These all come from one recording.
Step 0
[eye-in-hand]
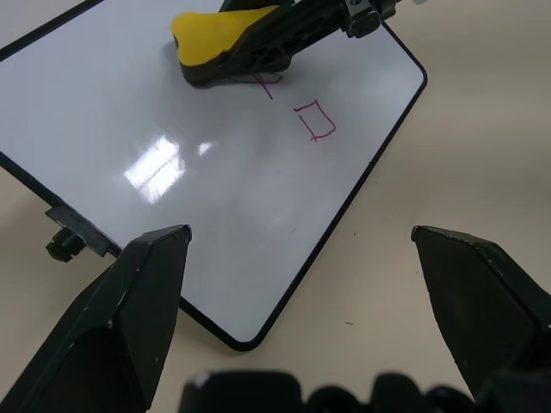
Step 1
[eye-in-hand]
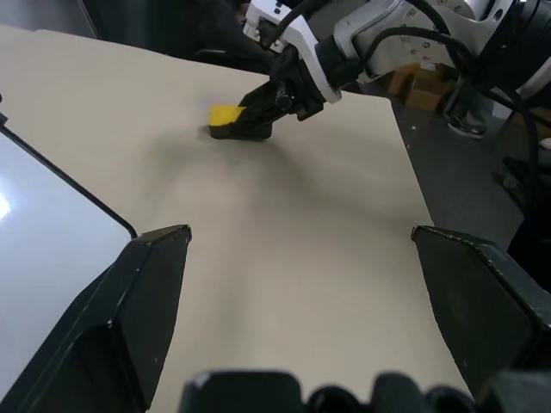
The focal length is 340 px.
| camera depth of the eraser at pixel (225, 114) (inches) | 15.9 |
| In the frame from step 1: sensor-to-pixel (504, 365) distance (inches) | 2.6 |
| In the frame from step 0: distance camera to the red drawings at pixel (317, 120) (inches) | 9.1 |
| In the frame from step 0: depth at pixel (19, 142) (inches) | 6.0 |
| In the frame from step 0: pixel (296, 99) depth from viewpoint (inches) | 9.0 |
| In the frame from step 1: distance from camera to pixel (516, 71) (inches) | 10.2 |
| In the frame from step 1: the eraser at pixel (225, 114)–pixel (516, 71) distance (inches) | 11.2 |
